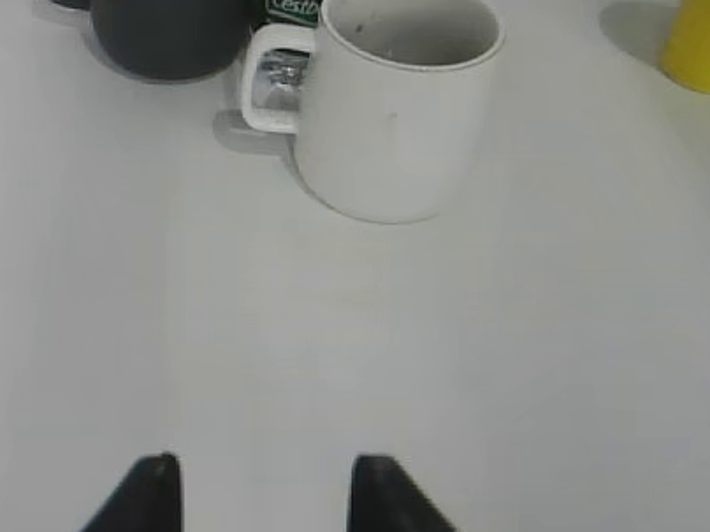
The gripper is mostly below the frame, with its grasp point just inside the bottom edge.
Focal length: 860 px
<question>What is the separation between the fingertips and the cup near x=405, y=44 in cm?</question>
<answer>about 35cm</answer>
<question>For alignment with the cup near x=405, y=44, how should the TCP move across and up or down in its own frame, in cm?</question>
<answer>right: 8cm, up: 3cm</answer>
